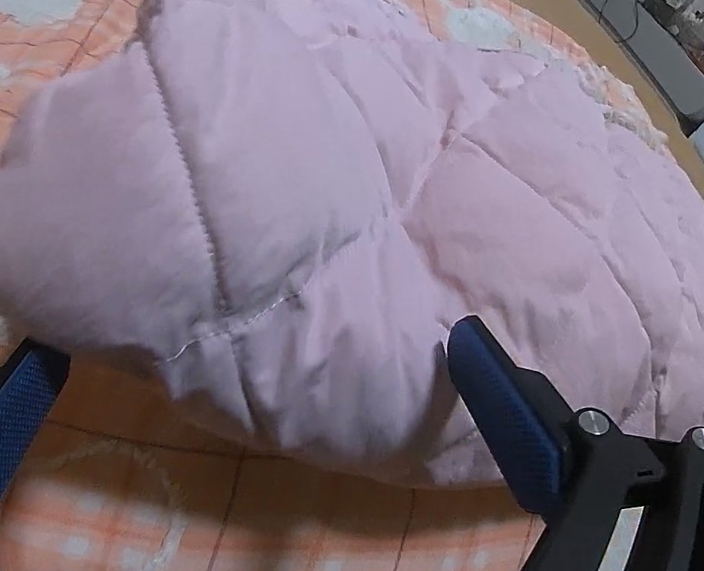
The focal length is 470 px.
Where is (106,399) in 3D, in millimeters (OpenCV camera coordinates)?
(-91, 47, 158)

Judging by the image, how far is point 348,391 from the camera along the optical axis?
0.11 m

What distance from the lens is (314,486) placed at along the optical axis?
7.15 inches

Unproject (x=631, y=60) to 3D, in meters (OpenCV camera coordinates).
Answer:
(1.262, -0.855, 1.573)

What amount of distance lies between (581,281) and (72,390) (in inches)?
7.69

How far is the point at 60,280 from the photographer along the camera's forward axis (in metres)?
0.08

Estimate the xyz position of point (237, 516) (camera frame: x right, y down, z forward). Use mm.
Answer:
(-39, 93, 163)

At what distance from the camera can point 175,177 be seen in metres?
0.08

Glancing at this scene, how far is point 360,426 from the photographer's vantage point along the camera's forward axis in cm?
11.3

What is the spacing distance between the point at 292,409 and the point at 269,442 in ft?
0.05

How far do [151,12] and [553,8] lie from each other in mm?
1080

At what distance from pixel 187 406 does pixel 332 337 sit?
0.121 feet

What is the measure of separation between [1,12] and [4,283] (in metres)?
0.30

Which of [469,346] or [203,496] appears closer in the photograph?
[469,346]

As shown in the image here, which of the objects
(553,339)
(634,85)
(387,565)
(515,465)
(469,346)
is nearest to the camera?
(515,465)

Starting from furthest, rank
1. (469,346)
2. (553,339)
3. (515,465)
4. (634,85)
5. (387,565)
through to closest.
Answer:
1. (634,85)
2. (387,565)
3. (553,339)
4. (469,346)
5. (515,465)

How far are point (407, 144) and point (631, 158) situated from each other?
0.622 ft

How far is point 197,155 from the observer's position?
86 mm

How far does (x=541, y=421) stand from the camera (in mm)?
82

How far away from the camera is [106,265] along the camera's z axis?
0.08m

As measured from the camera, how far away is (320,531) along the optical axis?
0.18 meters

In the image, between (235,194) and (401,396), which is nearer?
(235,194)

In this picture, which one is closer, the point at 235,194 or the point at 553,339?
the point at 235,194
